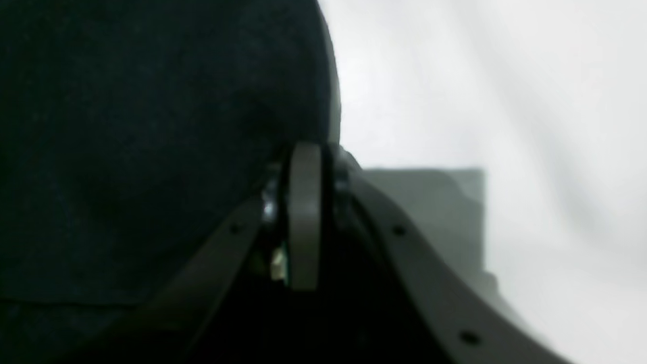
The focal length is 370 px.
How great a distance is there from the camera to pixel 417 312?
6.1 cm

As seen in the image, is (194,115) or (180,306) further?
(194,115)

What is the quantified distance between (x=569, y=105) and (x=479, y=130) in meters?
0.027

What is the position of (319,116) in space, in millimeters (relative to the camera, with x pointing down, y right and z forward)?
(-21, -1, 121)

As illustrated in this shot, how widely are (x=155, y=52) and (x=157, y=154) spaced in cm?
3.6

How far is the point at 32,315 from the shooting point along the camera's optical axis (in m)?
0.153

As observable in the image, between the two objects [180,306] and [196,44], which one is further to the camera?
[196,44]

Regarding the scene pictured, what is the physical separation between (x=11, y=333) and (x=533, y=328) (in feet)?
0.687

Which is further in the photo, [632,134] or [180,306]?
[632,134]

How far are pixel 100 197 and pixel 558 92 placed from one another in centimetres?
16.4

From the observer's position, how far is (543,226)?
117mm

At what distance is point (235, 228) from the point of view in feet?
0.288

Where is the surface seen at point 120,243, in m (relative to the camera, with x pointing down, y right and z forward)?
(0.025, -0.081, 0.144)

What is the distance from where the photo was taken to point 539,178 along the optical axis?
0.117m

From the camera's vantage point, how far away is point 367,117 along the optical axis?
4.87 inches

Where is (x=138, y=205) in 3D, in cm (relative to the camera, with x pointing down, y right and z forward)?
(0.9, -7.1, 14.0)

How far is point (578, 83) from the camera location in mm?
114

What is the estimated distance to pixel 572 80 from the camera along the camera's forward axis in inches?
4.51

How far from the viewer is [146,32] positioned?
0.441 feet

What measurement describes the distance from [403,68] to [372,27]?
0.054 feet
